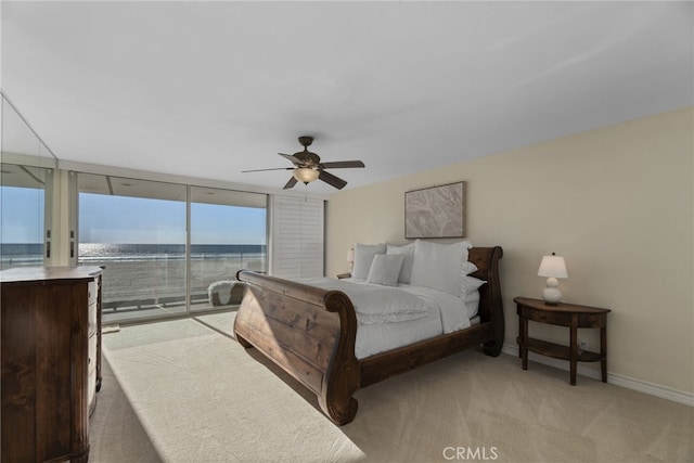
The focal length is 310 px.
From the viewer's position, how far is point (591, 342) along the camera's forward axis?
9.61 feet

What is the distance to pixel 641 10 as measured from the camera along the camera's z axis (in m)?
1.46

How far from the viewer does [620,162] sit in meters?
2.79

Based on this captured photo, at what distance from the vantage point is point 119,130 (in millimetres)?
3025

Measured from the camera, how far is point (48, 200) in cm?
383

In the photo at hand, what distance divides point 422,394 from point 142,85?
3.18 m

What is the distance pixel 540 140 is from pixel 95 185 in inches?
233

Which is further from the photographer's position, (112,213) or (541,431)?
(112,213)

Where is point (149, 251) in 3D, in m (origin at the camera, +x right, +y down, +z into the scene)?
(-3.17, 0.31, 4.92)

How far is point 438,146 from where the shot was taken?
137 inches

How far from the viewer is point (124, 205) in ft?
15.6

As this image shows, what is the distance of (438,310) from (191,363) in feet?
8.38

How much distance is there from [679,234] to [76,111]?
5.06 metres

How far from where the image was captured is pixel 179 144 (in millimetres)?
3447

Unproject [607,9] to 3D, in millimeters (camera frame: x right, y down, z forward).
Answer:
(1239, -1056, 1457)

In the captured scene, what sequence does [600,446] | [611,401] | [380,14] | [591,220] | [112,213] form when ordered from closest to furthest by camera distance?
1. [380,14]
2. [600,446]
3. [611,401]
4. [591,220]
5. [112,213]

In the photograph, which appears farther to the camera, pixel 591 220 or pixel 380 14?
pixel 591 220

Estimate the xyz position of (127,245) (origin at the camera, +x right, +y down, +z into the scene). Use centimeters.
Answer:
(-341, 22, 476)

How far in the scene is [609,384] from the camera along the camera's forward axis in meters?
2.76

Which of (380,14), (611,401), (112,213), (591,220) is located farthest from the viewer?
(112,213)

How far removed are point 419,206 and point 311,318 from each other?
8.98 feet

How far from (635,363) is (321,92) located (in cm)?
349

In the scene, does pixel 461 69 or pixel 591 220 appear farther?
pixel 591 220
